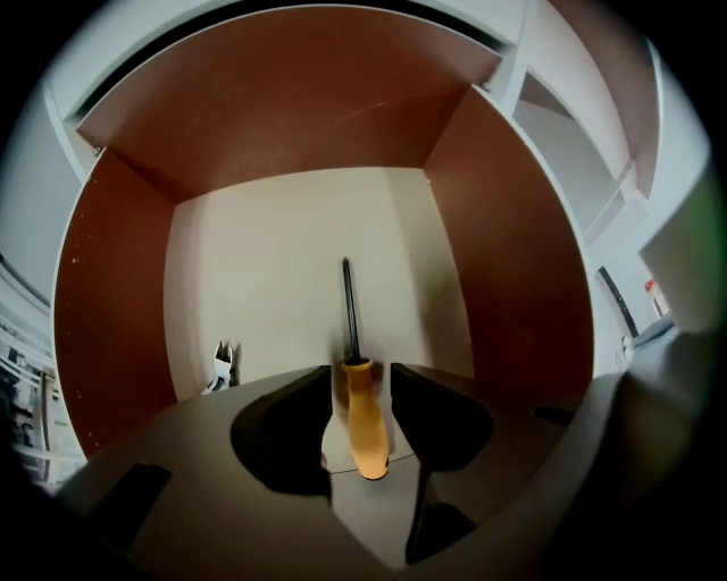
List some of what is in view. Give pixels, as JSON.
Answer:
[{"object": "open drawer", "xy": [114, 318]}]

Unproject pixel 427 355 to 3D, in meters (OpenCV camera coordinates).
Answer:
(0.051, 0.053, 0.124)

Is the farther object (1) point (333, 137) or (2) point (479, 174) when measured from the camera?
(1) point (333, 137)

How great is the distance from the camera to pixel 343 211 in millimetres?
139

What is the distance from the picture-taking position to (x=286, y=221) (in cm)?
13.3

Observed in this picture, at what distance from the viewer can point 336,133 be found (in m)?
0.114

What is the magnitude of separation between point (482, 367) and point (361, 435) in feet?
0.348

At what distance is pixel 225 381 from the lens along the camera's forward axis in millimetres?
102

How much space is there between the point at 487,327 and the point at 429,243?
8.2 centimetres

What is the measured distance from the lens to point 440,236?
0.141 metres

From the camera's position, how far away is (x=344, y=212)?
0.139 meters

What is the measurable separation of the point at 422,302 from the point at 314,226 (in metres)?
0.107

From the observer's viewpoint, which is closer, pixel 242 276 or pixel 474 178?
pixel 474 178

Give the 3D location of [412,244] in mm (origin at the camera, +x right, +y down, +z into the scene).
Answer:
(42, -36, 138)

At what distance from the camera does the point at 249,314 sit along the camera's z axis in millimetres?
118

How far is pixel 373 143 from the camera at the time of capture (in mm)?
128

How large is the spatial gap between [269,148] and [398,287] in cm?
16.3
